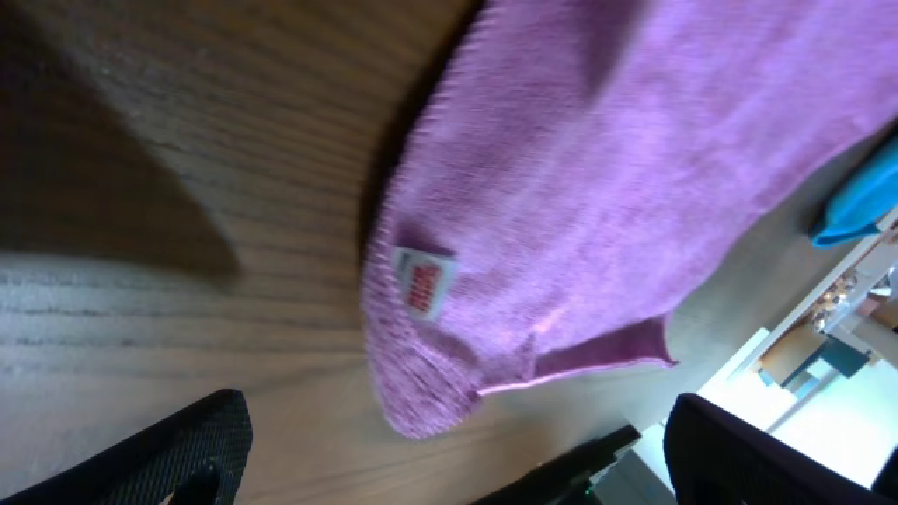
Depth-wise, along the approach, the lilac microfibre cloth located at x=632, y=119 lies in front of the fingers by 9 centimeters.
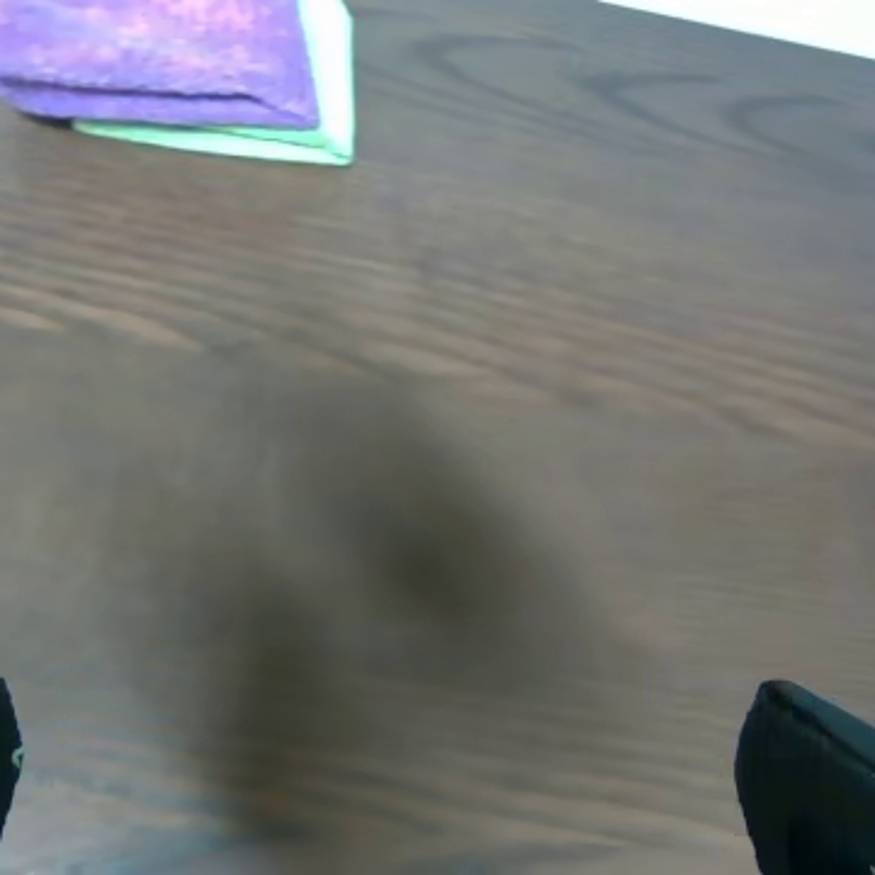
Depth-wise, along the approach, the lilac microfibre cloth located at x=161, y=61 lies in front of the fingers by 32 centimeters.
